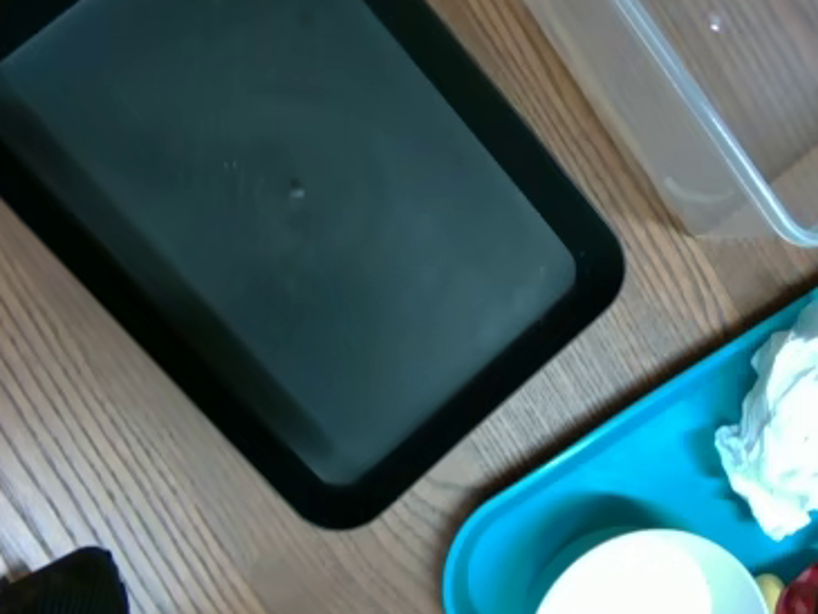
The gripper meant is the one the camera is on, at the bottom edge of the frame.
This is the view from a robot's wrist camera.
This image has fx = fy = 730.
Along the gripper's pointing direction, the black tray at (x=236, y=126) lies ahead of the fingertips by 28 cm.
For a straight-on approach to the black tray, shift the end effector 11 cm left and 1 cm up.
Going by the hand-eye camera, the hand must shift toward the shiny red wrapper down.
In the pointing direction, the distance still to close between the jaws and the shiny red wrapper is 21 cm.
Horizontally, the shiny red wrapper is offset from the gripper to the right.
